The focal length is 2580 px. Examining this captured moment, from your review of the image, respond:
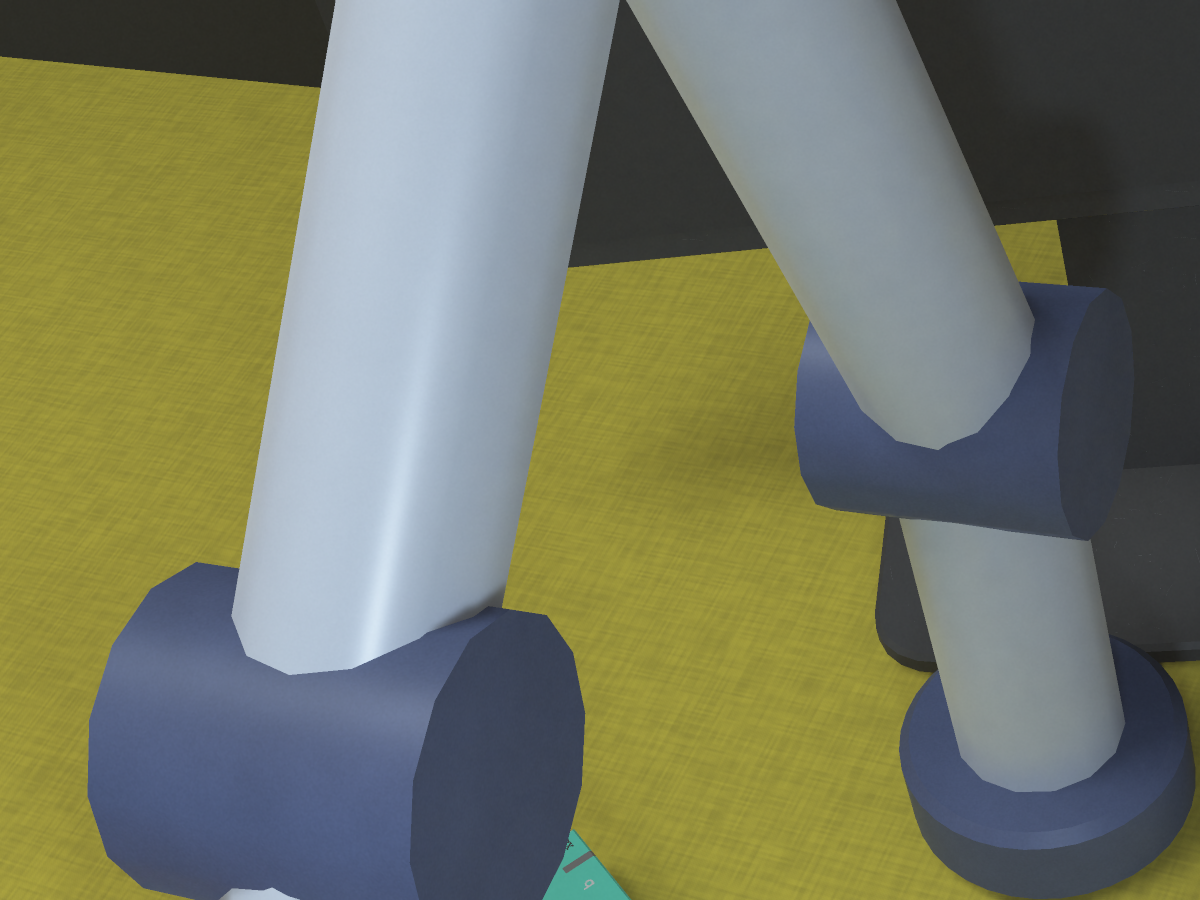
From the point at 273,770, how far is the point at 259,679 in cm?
2.0

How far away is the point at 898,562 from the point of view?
97.4cm

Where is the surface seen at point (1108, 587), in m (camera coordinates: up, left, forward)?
(-0.050, -0.185, 0.938)

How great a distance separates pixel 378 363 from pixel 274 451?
0.034m

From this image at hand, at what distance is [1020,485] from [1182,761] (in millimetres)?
167

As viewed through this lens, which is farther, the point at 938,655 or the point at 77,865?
the point at 77,865

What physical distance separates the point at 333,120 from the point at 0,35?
97.6 cm

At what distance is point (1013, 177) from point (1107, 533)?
0.510 feet

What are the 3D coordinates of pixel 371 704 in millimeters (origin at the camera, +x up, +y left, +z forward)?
(-51, 46, 516)

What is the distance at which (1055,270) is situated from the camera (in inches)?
42.75

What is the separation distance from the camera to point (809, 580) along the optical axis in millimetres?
994

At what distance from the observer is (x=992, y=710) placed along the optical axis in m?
0.825

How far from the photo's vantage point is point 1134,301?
92.0 cm

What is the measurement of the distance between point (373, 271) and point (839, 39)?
14.2cm

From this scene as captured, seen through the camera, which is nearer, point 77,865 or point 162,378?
point 77,865

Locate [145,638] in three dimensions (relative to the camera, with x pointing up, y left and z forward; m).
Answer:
(-0.040, 0.096, 0.546)

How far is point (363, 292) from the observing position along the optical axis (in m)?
0.508

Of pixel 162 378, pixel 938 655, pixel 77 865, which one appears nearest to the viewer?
pixel 938 655

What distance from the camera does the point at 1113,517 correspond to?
0.962 meters

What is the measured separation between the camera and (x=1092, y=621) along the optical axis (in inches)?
31.96

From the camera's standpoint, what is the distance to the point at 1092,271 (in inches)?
35.94

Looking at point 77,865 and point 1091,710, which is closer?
point 1091,710

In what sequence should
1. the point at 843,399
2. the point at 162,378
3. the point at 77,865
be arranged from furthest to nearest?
the point at 162,378
the point at 77,865
the point at 843,399
